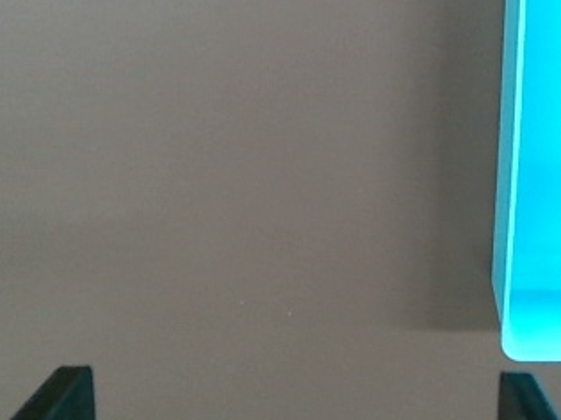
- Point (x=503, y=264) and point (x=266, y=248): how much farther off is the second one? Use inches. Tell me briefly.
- It's 3.8 inches farther away.
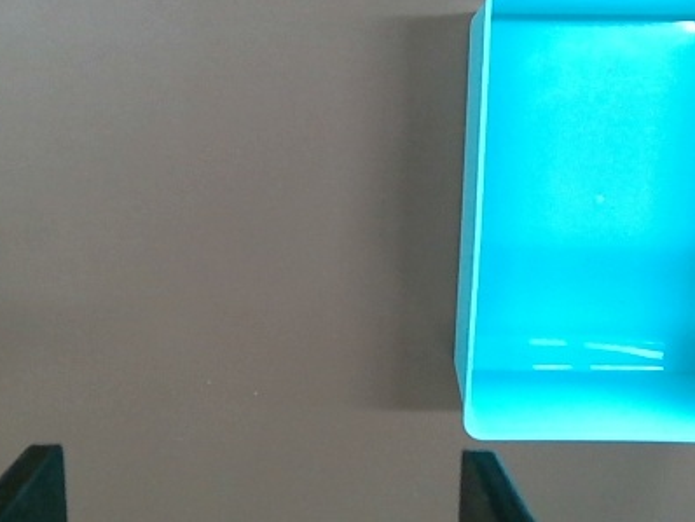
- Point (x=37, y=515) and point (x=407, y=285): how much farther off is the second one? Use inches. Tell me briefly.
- It's 17.4 inches farther away.
